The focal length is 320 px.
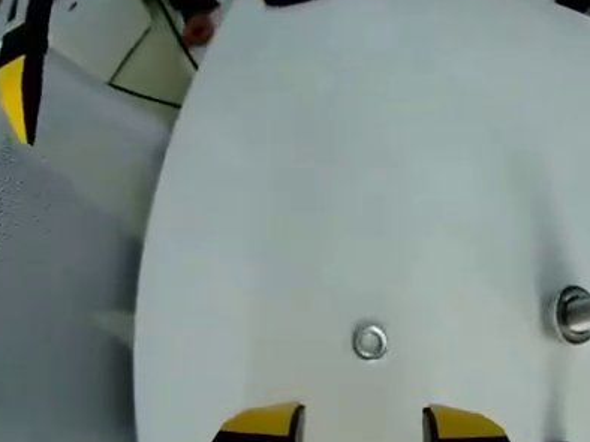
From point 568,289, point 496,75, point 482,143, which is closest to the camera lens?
point 568,289

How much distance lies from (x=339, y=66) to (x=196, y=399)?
0.895 feet

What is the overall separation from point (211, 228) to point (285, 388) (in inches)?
4.41

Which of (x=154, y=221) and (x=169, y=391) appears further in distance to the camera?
(x=154, y=221)

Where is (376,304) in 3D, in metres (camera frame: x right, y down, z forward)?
(0.044, 0.046, 0.166)

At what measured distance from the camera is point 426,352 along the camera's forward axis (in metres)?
0.149

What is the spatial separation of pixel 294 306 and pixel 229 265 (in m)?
0.049

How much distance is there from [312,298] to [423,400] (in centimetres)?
8.4

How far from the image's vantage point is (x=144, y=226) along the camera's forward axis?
23.3 cm

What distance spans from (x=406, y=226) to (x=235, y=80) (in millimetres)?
204

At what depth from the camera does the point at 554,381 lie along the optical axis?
0.396 ft

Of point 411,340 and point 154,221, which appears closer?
point 411,340

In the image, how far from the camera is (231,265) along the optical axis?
194 mm

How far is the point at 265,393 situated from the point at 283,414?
0.264ft

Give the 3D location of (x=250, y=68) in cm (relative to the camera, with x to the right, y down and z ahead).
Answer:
(-4.6, -14.5, 27.6)

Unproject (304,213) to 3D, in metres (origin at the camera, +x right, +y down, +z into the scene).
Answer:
(0.006, -0.005, 0.198)

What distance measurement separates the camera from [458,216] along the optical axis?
177 mm

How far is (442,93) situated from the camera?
0.221 m

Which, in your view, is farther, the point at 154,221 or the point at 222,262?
the point at 154,221

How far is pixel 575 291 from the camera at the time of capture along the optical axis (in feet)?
0.407

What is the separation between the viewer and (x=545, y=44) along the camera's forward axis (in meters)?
0.239

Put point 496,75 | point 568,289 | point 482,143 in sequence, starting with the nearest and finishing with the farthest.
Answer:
point 568,289 → point 482,143 → point 496,75

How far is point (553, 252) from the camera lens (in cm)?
15.3
